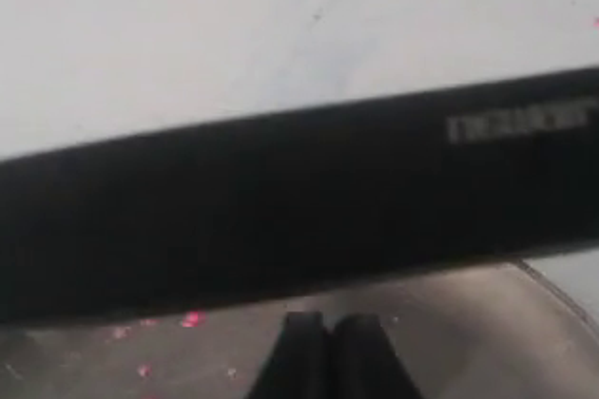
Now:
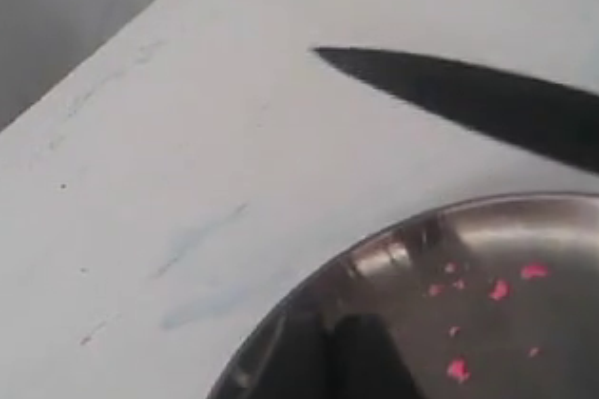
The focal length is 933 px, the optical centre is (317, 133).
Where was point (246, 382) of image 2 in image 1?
out of view
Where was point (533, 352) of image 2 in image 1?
[230, 374]
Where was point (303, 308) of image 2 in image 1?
out of view
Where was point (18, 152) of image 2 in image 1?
out of view
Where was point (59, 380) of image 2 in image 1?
out of view
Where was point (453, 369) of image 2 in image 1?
out of view
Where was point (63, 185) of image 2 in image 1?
out of view
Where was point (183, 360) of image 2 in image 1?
out of view
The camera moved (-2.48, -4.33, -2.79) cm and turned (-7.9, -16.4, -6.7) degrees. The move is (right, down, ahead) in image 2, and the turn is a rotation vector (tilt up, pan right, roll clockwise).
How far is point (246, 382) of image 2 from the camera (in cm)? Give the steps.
Match in image 1: out of view, so can't triangulate
Depth ≈ 37.3 cm
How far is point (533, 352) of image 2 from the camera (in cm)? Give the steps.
Match in image 1: (230, 374)
Lens distortion: small
With the camera's turn undone = (230, 374) rotated by (7.9, 16.4, 6.7) degrees = (478, 246)
Disparity in y = 246 - 352 = -106 px
Pixels from centre = 246 - 133 = 113 px
Depth = (focal length × move down - pixels from centre × move ahead) / disparity = (933 × (-4.33) - 113 × (-2.79)) / (-106) = (-4039.89 - (-315.27)) / (-106) = -3724.62 / (-106) = 35.1 cm
